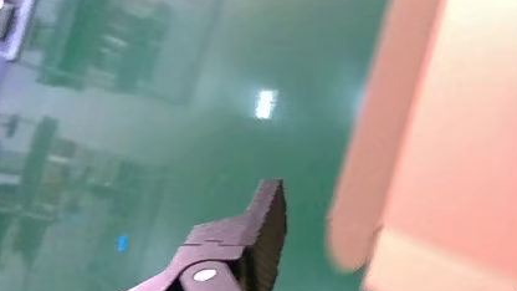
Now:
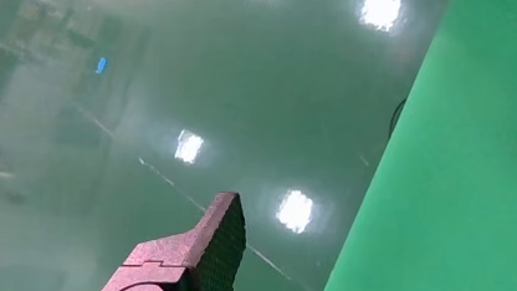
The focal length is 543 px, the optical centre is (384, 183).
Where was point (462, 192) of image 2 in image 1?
out of view
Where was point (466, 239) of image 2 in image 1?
out of view
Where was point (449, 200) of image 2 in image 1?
out of view
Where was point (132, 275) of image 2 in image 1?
on the gripper
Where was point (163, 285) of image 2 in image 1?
on the gripper
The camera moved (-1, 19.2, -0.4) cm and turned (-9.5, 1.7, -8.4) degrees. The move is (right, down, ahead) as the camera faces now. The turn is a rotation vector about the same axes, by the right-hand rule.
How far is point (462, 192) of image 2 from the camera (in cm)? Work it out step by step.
Same point in image 1: out of view, so can't triangulate
Depth by eye ≈ 31.1 cm
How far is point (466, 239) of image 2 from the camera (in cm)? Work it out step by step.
Same point in image 1: out of view, so can't triangulate
Depth by eye ≈ 30.3 cm
